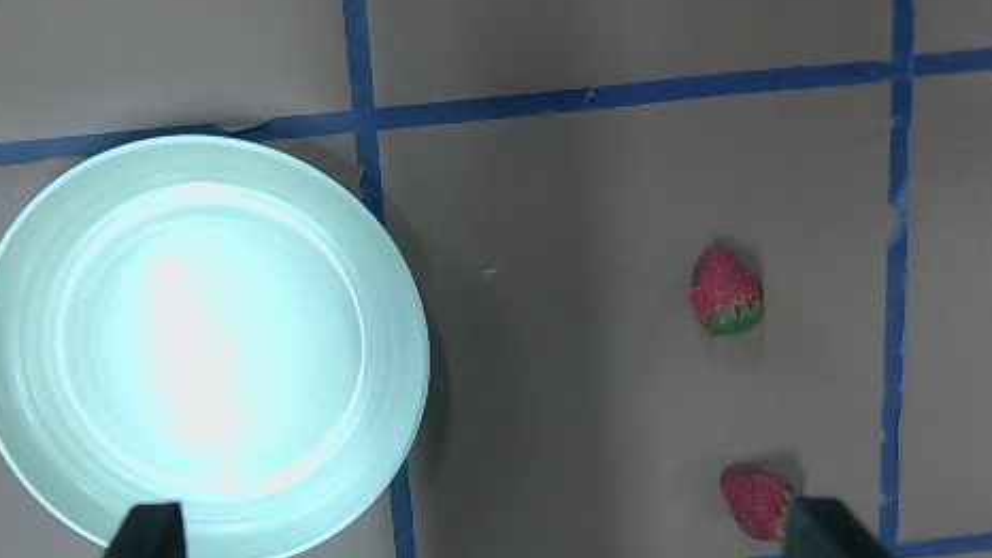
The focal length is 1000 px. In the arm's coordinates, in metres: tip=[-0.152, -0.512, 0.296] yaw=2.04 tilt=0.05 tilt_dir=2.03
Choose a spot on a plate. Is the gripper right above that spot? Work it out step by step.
Plate: at (203, 322)
Going straight down, the gripper lands at: (417, 237)
Gap right in the image ≈ -0.098 m
Gap up in the image ≈ -0.036 m
Image right, in the arm's axes = (cos(yaw), sin(yaw)) = (cos(2.04), sin(2.04)) = (-0.452, 0.892)
Image up, in the arm's axes = (-sin(yaw), cos(yaw)) = (-0.892, -0.452)
Move = gap right × image right + gap up × image up = -0.098 × (-0.452, 0.892) + (-0.036) × (-0.892, -0.452) = (0.076, -0.071) m
New position = tip + move = (-0.152, -0.512) + (0.076, -0.071) = (-0.076, -0.583) m
Length of the move = √(0.076² + (-0.071)²) = 0.104 m
Lined up (within 0.02 m)? 0.104 ≥ 0.02, so no
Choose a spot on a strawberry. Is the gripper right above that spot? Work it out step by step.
Strawberry: at (726, 290)
Going straight down, the gripper lands at: (417, 237)
Gap right in the image ≈ 0.136 m
Gap up in the image ≈ -0.023 m
Image right, in the arm's axes = (cos(yaw), sin(yaw)) = (cos(2.04), sin(2.04)) = (-0.452, 0.892)
Image up, in the arm's axes = (-sin(yaw), cos(yaw)) = (-0.892, -0.452)
Move = gap right × image right + gap up × image up = 0.136 × (-0.452, 0.892) + (-0.023) × (-0.892, -0.452) = (-0.041, 0.132) m
New position = tip + move = (-0.152, -0.512) + (-0.041, 0.132) = (-0.193, -0.380) m
Length of the move = √((-0.041)² + 0.132²) = 0.138 m
Lined up (within 0.02 m)? 0.138 ≥ 0.02, so no
